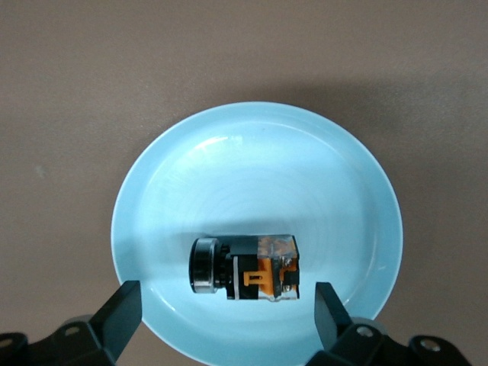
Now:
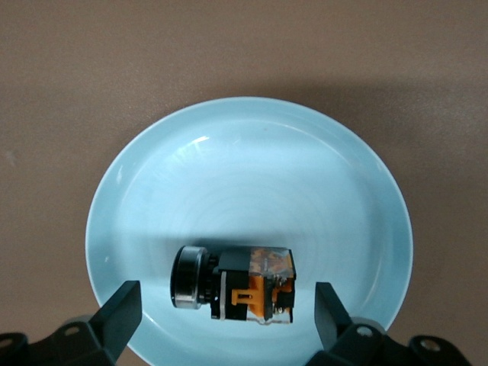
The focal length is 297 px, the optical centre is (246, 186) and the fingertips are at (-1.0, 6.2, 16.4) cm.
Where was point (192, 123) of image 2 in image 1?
[198, 129]
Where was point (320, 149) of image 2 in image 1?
[314, 143]
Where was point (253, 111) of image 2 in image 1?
[251, 114]
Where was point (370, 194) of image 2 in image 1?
[361, 182]
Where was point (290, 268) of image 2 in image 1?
[294, 250]
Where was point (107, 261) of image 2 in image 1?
[131, 257]
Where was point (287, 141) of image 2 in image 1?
[283, 138]
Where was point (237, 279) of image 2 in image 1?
[248, 263]
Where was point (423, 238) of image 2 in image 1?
[412, 217]
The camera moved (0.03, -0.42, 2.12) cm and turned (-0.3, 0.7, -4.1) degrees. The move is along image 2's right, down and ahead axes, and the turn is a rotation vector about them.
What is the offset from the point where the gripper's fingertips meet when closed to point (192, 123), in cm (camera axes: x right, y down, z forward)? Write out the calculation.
Same point in image 1: (198, 129)
Lens distortion: small
With the camera's turn undone = (198, 129) rotated by (0.3, -0.7, 4.1) degrees = (198, 124)
Disparity in x = 198 - 192 = 6 px, too small to triangulate
Depth by eye ~ 15.8 cm
Right of the camera = (x - centre x) * depth / focal length = (192 - 246) * 15.8 / 297 = -2.9 cm
Down from the camera = (y - centre y) * depth / focal length = (123 - 186) * 15.8 / 297 = -3.4 cm
From the fingertips = (right, down, depth) - fingertips = (-2.9, -3.4, 15.8) - (-1.0, 6.2, 16.4) = (-1.9, -9.6, -0.6) cm
Is that point where the fingertips would close? no
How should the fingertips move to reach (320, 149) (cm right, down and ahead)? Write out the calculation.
Same point in image 1: (314, 143)
Lens distortion: small
With the camera's turn undone = (314, 143) rotated by (0.3, -0.7, 4.1) degrees = (313, 146)
Disparity in x = 313 - 320 = -7 px, too small to triangulate
Depth by eye ~ 16.3 cm
Right of the camera = (x - centre x) * depth / focal length = (320 - 246) * 16.3 / 297 = 4.1 cm
Down from the camera = (y - centre y) * depth / focal length = (149 - 186) * 16.3 / 297 = -2.0 cm
From the fingertips = (right, down, depth) - fingertips = (4.1, -2.0, 16.3) - (-1.0, 6.2, 16.4) = (5.1, -8.2, -0.1) cm
Is that point where the fingertips would close? no
